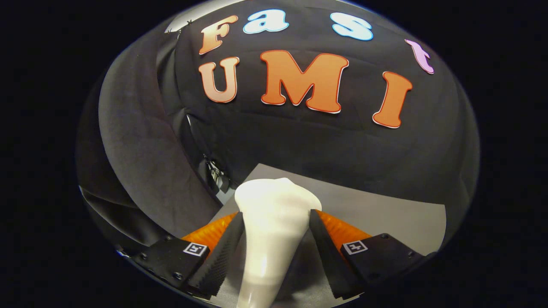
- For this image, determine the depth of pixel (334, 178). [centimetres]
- About 84.4 centimetres
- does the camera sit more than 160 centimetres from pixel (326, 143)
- Nope
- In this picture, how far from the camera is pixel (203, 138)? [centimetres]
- About 97.0 centimetres
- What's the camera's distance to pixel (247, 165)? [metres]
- About 1.002 metres
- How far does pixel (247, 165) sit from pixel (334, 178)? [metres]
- About 0.614 metres
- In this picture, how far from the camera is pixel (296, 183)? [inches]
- About 9.1 inches
